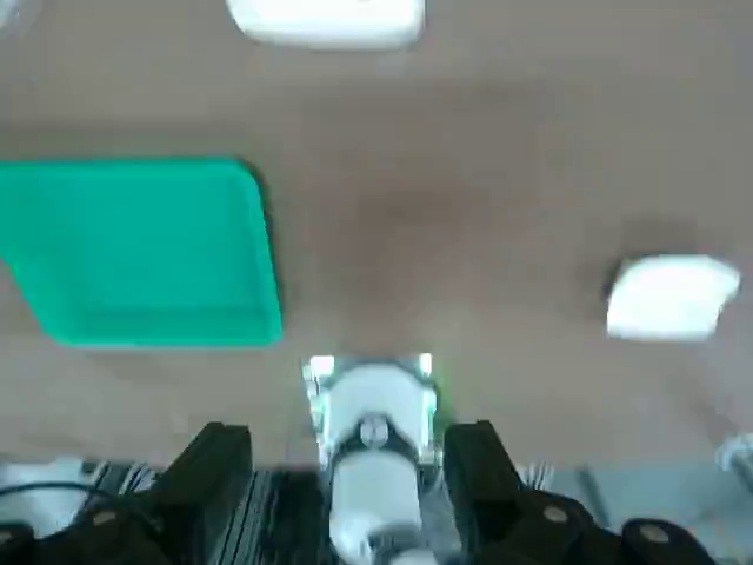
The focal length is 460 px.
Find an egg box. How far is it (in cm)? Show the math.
Position in the image: (326, 18)
Edges: (237, 25), (424, 25)
Size in the image = 424 − 237 = 187 px
Real size ≈ 17.1 cm
Distance = focal length × real size / size in the image = 460 × 17.1 / 187 = 42.1 cm
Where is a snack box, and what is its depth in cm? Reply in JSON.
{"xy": [671, 294], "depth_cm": 56.4}
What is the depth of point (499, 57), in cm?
44.9
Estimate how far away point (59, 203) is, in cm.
53.7
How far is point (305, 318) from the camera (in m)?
0.639
